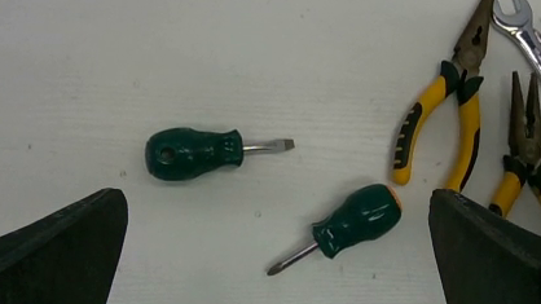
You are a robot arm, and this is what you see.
A person faces the camera. To push the green screwdriver at (368, 214) toward the yellow pliers at (457, 78), which way should they slide it, their left or right?

left

Which direction should a lid resting on the yellow pliers at (457, 78) be shifted in the image to cover the green screwdriver at (368, 214) instead, left or right?

left

Pulling a blind down over this picture from the top, which disappears first: the green screwdriver at (368, 214) or the yellow pliers at (457, 78)?

the yellow pliers

